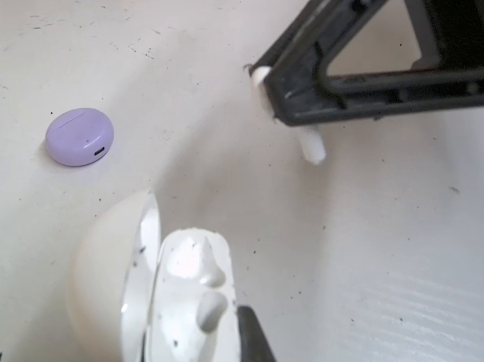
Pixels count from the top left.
Operator: With x increasing rightward, is the step dx from the white charging case @ <152, 305> to the image centre positive?
Robot: Yes.
Operator: Taking x to grow rightward, would the offset dx = x_object - x_centre for the white charging case @ <152, 305> be negative or positive?
Robot: Negative.
